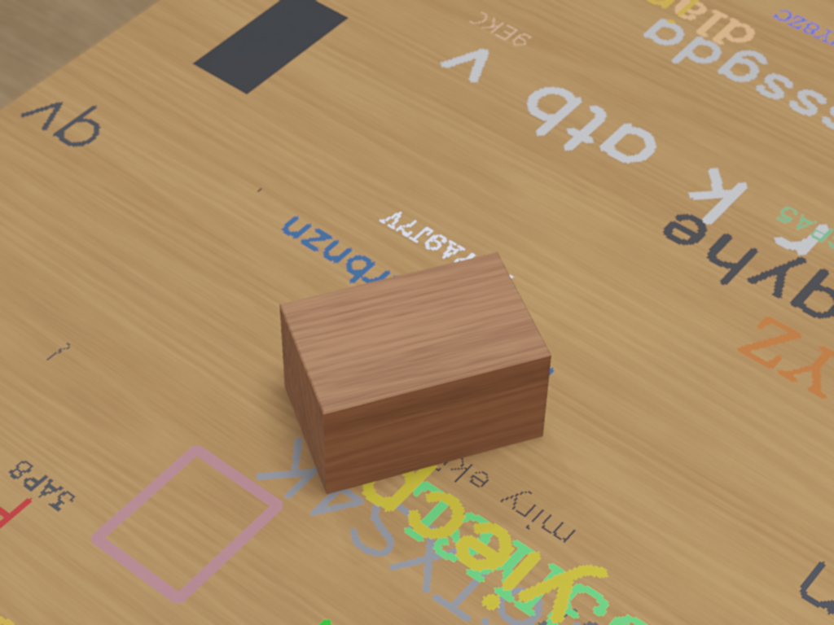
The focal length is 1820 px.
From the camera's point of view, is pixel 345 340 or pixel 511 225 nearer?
pixel 345 340

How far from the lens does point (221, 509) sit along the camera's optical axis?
1.289 feet

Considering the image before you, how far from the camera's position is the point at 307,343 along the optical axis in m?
0.387

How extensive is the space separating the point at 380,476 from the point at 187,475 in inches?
1.66

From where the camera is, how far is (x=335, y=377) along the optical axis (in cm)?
38.1

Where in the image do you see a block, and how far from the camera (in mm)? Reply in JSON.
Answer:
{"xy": [414, 371], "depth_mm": 382}

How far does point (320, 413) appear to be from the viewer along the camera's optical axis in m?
0.378

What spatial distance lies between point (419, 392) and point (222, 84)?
0.463 feet

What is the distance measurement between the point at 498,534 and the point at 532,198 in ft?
0.339

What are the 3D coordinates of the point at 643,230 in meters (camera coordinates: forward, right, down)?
(0.451, 0.056, -0.020)

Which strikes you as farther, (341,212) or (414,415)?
(341,212)

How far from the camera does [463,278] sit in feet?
1.314

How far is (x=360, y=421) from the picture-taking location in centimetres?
38.1

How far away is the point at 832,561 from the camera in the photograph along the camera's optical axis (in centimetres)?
38.6

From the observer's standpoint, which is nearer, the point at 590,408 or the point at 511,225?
the point at 590,408

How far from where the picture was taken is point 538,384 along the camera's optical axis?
1.287 feet

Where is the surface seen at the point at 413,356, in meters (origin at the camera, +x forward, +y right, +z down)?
(0.385, -0.001, 0.009)

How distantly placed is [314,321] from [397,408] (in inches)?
1.08
